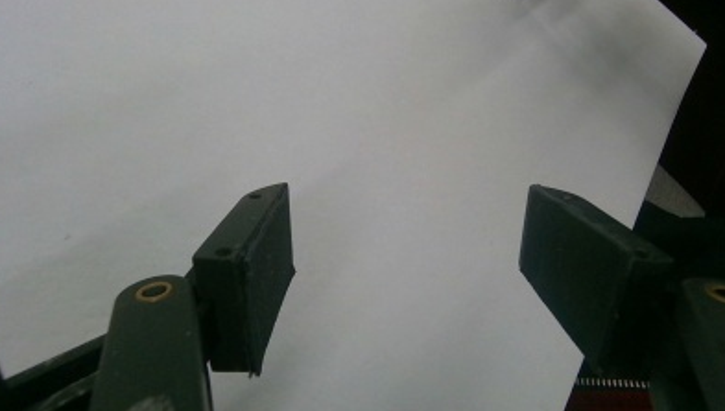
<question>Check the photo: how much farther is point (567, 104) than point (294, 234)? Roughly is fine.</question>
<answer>Approximately 5 in.</answer>
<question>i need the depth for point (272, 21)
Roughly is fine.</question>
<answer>Approximately 9 in.</answer>
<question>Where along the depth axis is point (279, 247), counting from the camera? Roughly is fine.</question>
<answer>Approximately 4 in.</answer>
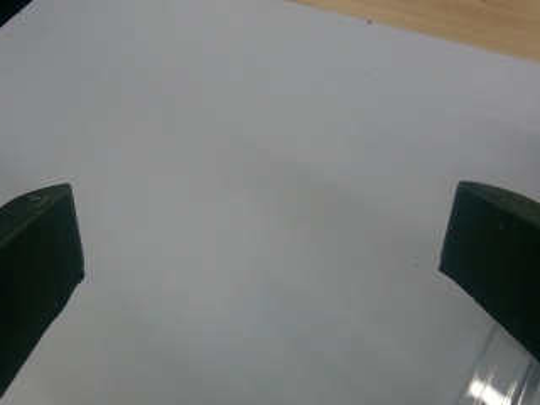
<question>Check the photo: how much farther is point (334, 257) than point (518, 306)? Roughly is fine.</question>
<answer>Approximately 5 in.</answer>
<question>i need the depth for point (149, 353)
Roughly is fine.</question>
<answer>Approximately 8 in.</answer>
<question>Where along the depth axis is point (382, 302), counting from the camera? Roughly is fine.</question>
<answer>Approximately 8 in.</answer>
